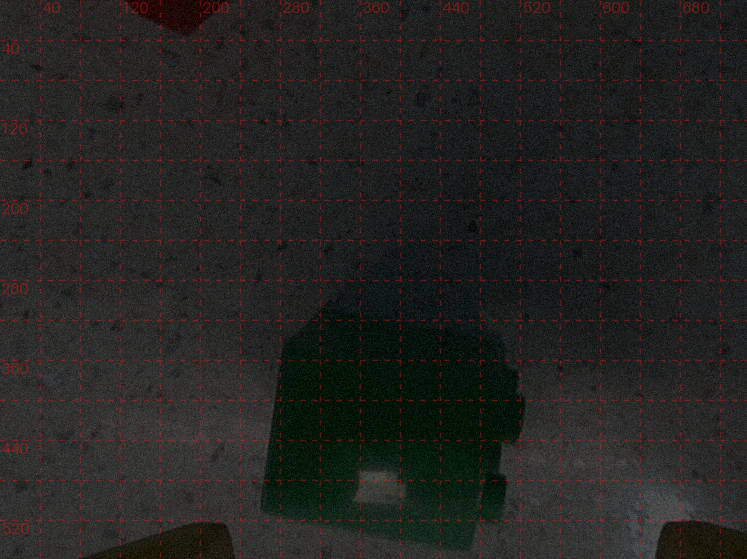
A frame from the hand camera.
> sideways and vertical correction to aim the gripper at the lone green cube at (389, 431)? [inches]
left 0.4 in / up 0.1 in
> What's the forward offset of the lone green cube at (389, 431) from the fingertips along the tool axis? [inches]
0.9 in
